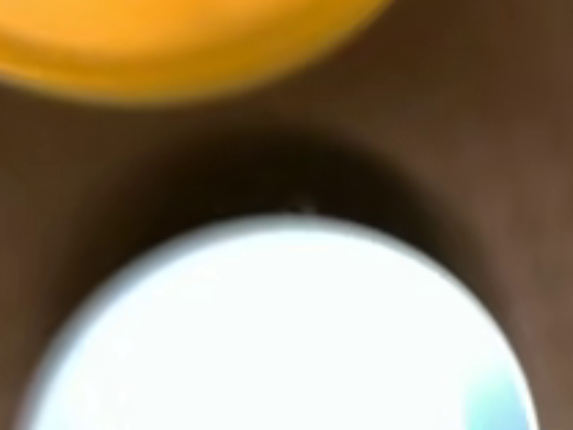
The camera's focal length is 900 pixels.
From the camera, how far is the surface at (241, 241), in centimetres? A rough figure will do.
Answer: 26 cm or so.
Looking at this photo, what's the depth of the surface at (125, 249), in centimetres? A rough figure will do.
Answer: 27 cm.
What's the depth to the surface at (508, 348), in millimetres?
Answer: Estimated at 256 mm.
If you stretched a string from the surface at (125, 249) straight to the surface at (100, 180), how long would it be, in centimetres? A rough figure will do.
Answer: Roughly 2 cm in a straight line.
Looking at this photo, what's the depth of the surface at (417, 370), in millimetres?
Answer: Roughly 261 mm.
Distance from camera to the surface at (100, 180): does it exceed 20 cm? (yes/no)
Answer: yes
